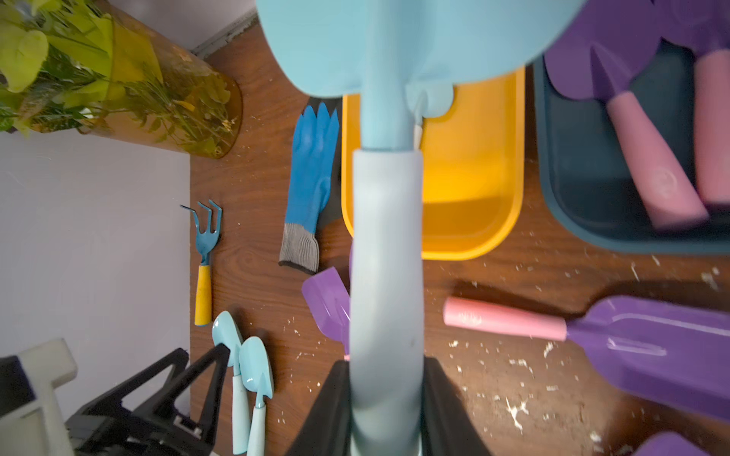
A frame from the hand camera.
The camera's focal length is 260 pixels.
From the viewpoint of this photo, the table at (253, 253) is 0.441m away.
The z-distance from the camera to the surface at (166, 291) is 0.533m.
The range from the camera to the surface at (594, 281) is 0.220m.
distance from the table at (253, 253) to the surface at (170, 309) is roughly 0.265m
distance from the surface at (668, 22) to the surface at (594, 281) is roughly 0.191m
The z-distance from the camera to the surface at (619, 70) is 0.202m.
